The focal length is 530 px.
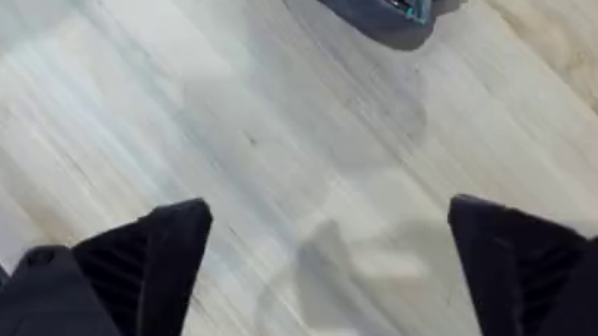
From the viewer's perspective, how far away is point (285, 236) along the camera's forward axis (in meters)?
0.432

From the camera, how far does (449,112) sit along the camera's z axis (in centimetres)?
41.3

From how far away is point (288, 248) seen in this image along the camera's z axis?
1.416 feet

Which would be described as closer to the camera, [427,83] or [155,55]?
[427,83]

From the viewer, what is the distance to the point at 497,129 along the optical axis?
406 millimetres

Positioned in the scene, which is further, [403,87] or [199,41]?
[199,41]

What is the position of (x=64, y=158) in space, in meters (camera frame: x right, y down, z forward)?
(-0.202, -0.008, 0.468)

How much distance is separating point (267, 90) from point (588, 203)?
267mm

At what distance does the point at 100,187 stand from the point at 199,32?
15.7cm

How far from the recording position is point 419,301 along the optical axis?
0.412 metres

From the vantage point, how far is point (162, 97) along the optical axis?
0.455 metres

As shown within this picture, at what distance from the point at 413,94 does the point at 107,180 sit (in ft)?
0.874

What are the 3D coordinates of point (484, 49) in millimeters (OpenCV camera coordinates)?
(146, -93, 410)

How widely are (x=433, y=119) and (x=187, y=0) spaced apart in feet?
0.751

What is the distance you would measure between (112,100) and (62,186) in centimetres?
8.6

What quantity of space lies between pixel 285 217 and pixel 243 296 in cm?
7.3

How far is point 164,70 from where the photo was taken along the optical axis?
456mm

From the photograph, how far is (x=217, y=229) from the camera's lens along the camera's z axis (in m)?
0.442

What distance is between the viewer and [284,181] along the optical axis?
43.4 centimetres

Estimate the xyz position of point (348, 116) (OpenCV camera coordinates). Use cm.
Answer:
(4.0, -4.2, 42.7)
